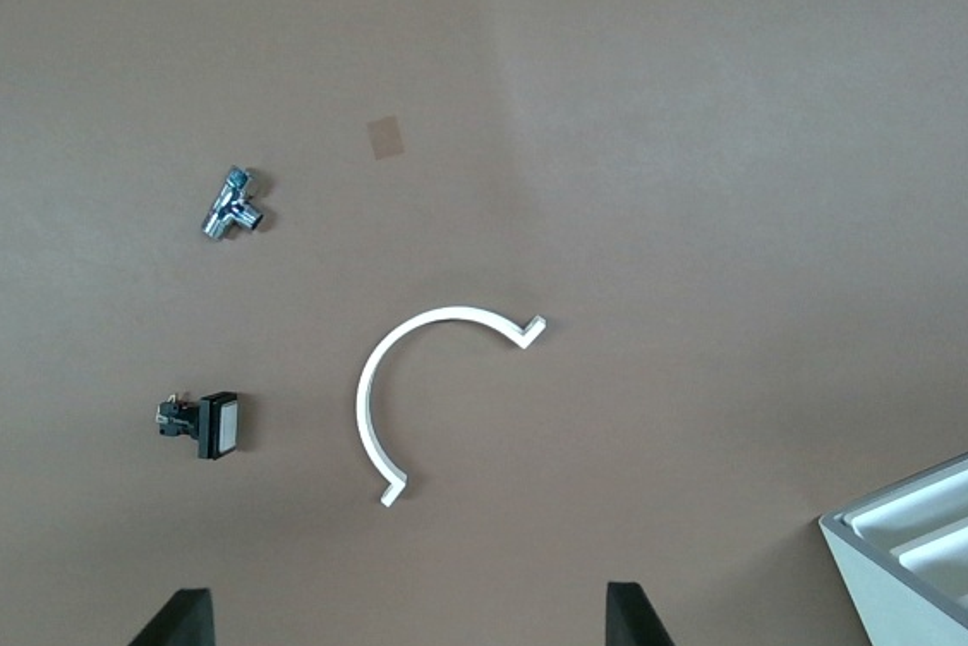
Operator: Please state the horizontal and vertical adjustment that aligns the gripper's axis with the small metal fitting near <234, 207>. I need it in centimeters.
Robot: Left 16.3 cm and up 14.0 cm.
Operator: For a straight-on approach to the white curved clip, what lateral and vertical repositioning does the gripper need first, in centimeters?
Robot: Right 1.0 cm and up 5.7 cm.
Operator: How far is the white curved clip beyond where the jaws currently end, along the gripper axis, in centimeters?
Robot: Approx. 37.7 cm.
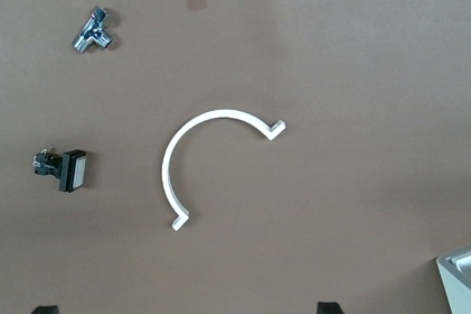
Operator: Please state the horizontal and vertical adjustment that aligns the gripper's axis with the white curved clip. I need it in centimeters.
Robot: Right 7.9 cm and up 4.9 cm.
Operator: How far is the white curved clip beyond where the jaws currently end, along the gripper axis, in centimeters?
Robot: Approx. 38.9 cm.
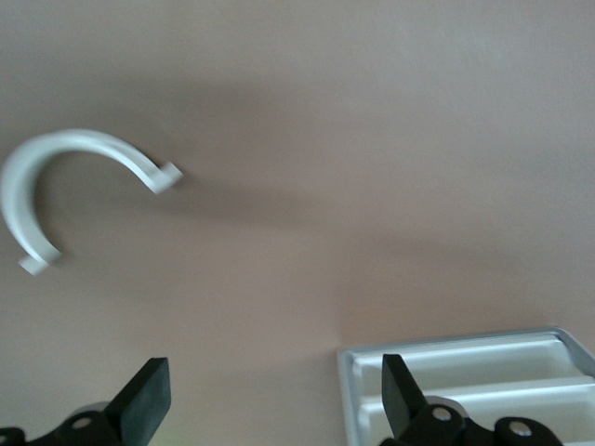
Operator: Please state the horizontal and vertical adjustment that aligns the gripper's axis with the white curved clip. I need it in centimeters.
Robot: Left 25.6 cm and up 10.4 cm.
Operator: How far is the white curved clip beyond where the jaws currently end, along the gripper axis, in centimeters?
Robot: Approx. 18.9 cm.
